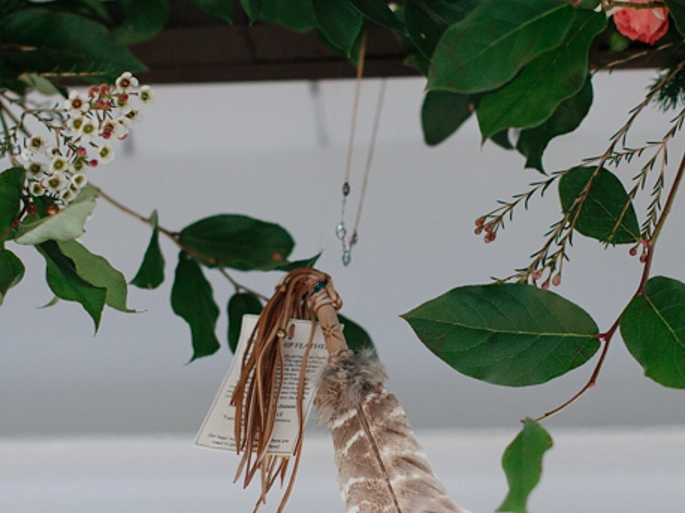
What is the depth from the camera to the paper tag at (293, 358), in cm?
62.7
